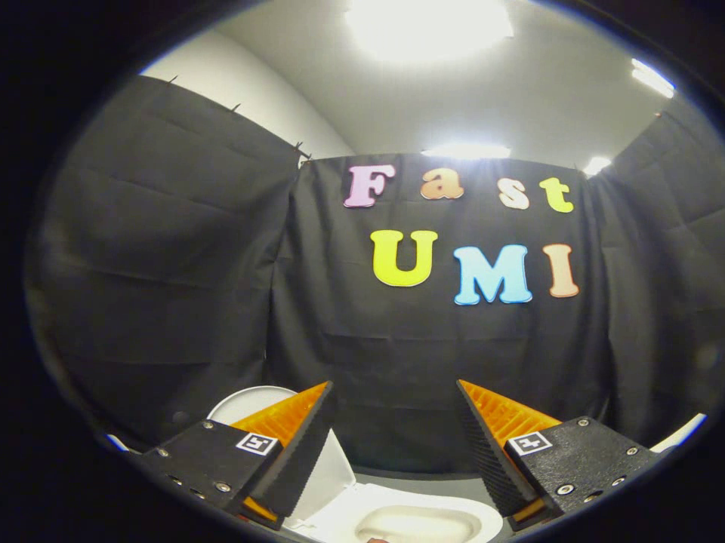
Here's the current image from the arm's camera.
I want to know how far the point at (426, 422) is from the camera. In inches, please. 34.9 in.
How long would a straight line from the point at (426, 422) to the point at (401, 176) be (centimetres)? 142.9 cm.
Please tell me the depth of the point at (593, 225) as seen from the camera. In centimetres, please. 84.2 cm.
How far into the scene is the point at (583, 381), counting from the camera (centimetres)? 71.9 cm.
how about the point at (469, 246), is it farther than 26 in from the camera Yes.
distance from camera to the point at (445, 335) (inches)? 38.5 in.
